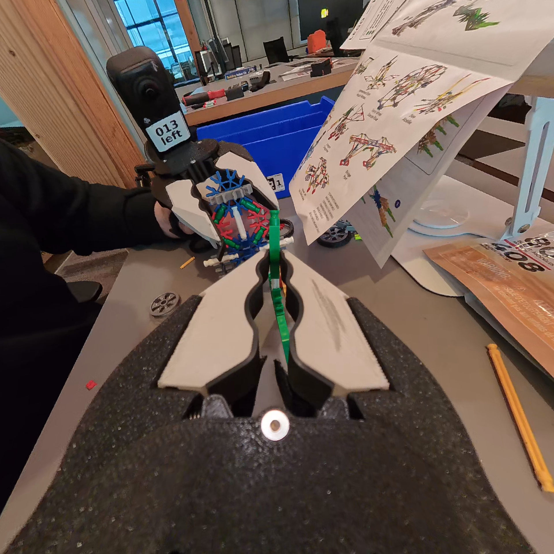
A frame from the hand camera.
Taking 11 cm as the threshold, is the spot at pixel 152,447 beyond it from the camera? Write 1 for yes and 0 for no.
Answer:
0
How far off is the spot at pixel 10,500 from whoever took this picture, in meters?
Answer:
Approximately 0.173 m.
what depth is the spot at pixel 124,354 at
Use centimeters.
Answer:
Approximately 24.7 cm.
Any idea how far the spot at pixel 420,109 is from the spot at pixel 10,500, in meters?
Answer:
Approximately 0.399 m.
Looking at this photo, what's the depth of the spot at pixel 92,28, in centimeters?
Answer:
Approximately 340.9 cm.
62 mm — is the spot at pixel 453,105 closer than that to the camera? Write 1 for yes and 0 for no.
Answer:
0
